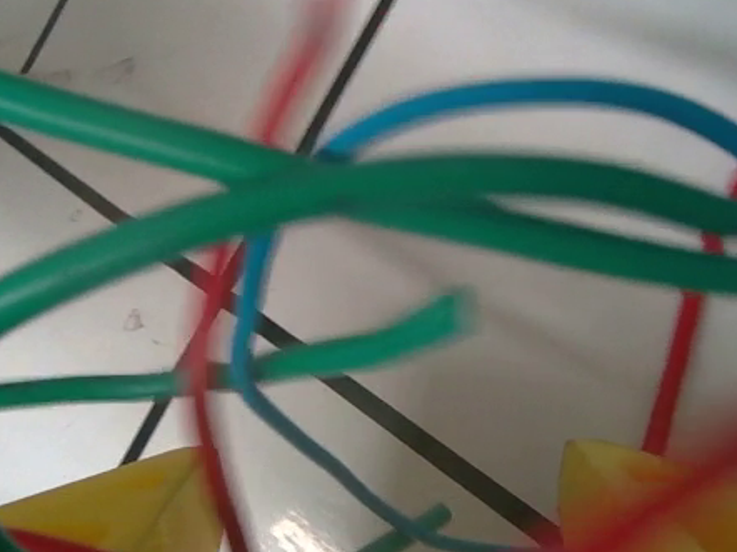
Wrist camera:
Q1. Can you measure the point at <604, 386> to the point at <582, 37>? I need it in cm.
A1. 6.1 cm

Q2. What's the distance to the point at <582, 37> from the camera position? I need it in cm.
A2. 11.5 cm

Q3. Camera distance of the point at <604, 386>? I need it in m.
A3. 0.104 m

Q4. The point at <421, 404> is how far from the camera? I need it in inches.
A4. 4.6 in

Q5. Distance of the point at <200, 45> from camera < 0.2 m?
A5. yep

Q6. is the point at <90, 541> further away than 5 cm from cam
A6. yep

